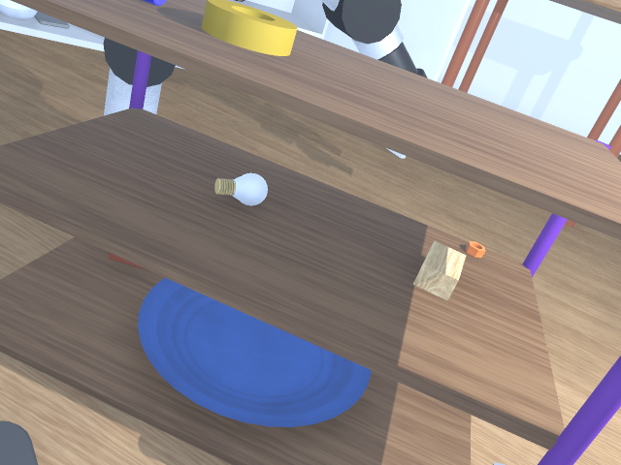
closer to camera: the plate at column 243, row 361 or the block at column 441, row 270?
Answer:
The block.
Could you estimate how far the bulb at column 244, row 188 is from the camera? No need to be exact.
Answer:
About 18 inches.
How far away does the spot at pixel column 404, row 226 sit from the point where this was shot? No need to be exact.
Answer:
About 21 inches.
